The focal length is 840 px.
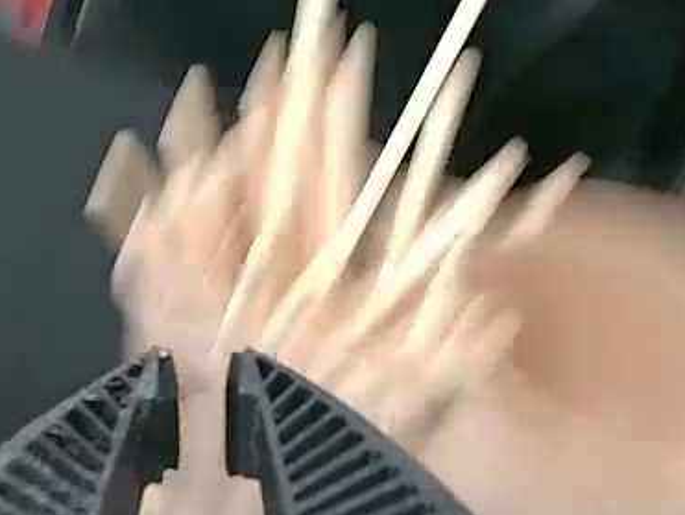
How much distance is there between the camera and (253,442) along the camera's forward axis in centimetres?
12.0

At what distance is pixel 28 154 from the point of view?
38.6 centimetres

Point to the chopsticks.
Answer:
(340, 161)

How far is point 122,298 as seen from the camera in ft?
1.147

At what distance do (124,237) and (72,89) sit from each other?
101 mm

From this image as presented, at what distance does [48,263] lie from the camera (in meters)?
0.354

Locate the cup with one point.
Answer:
[654,347]

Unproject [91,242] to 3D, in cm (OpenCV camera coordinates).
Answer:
(-11.2, -0.6, 36.4)

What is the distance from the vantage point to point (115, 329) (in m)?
0.340

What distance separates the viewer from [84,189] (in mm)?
380

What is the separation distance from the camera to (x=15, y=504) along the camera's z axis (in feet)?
0.300

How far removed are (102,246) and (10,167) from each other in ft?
0.213

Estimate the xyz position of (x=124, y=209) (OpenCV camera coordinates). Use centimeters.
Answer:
(-10.0, -2.2, 37.8)

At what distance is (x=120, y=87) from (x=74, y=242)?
0.340 feet

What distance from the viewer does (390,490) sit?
0.324 ft
